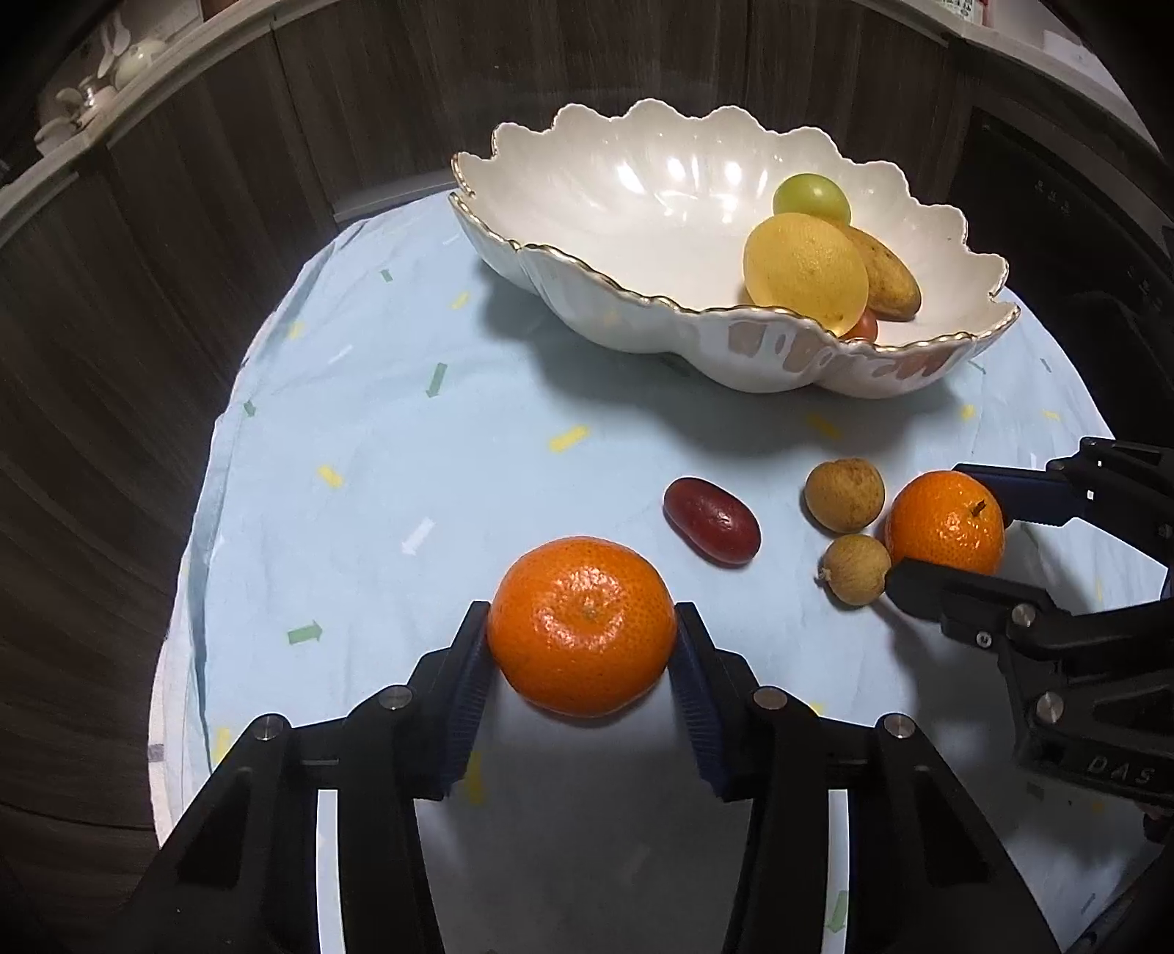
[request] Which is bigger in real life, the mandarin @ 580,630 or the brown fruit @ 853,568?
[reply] mandarin
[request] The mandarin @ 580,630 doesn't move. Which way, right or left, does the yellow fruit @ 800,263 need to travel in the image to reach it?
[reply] left
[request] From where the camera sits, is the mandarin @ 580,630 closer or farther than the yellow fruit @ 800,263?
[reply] closer
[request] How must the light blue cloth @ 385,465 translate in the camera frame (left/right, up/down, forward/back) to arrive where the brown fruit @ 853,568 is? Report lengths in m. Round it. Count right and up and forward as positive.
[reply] 0.15, -0.03, -0.04
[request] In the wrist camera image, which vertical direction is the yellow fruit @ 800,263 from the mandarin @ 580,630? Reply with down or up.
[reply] up
